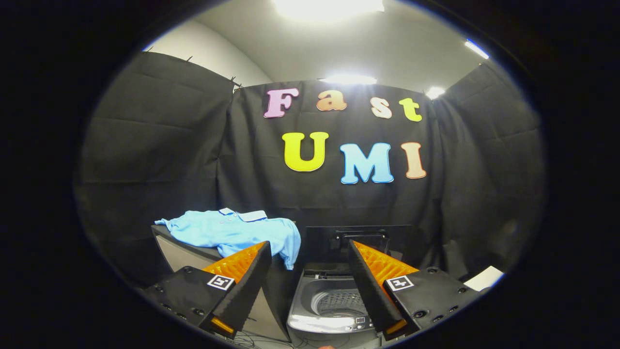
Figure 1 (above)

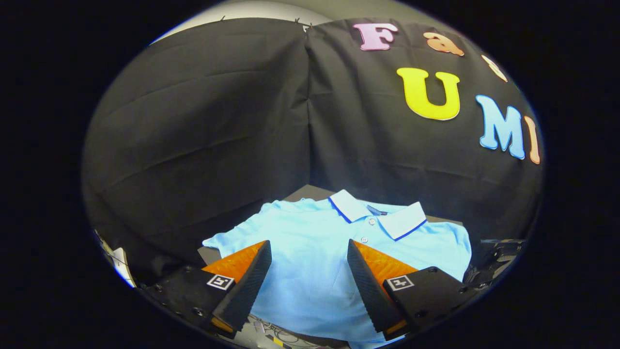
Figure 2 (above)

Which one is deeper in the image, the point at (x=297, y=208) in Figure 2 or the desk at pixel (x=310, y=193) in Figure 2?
desk at pixel (x=310, y=193) in Figure 2

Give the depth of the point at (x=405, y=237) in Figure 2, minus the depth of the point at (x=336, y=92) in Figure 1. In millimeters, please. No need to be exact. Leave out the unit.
-888

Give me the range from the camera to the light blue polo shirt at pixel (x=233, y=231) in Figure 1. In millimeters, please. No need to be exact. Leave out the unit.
312

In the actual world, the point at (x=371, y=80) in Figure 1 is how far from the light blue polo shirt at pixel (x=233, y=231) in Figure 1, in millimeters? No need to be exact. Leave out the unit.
3179

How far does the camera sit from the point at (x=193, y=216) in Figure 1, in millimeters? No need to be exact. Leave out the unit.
358

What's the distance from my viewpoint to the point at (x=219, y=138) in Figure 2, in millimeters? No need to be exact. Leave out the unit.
520

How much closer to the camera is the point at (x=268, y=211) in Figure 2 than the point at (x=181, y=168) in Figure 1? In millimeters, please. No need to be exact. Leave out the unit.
420

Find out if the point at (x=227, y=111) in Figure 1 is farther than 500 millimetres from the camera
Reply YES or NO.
YES

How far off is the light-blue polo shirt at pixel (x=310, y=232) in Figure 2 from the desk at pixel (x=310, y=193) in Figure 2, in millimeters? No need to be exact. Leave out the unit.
160

